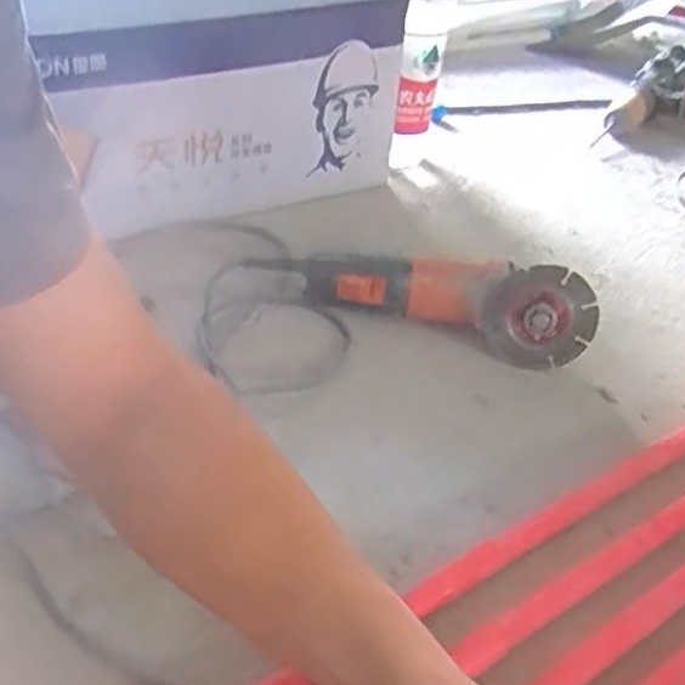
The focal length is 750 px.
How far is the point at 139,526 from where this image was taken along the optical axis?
35.7cm

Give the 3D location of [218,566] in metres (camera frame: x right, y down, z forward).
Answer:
(-0.059, 0.106, 0.345)

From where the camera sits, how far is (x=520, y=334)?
0.721 m

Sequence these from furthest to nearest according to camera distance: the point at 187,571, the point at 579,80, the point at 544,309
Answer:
the point at 579,80, the point at 544,309, the point at 187,571

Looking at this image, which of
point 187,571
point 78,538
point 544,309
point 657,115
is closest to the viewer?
point 187,571

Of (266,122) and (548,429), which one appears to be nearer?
(548,429)

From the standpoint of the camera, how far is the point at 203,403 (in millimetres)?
360

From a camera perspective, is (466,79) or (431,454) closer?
(431,454)

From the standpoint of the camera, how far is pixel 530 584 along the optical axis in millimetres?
514

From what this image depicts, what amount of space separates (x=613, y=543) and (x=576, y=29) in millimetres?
1380

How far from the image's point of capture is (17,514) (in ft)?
1.700

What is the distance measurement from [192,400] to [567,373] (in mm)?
451

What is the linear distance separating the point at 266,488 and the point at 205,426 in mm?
42

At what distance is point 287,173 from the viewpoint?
3.060 ft

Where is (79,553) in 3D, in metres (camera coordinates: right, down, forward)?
(-0.185, 0.147, 0.507)

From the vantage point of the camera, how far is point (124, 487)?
1.166ft

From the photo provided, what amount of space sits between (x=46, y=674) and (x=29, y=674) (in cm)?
1.0

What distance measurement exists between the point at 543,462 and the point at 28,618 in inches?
16.08

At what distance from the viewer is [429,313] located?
0.752 metres

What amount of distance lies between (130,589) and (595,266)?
655 millimetres

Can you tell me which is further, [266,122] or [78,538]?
[266,122]

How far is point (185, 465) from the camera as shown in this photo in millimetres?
353

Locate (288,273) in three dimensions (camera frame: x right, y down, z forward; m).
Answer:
(-0.056, -0.068, 0.789)
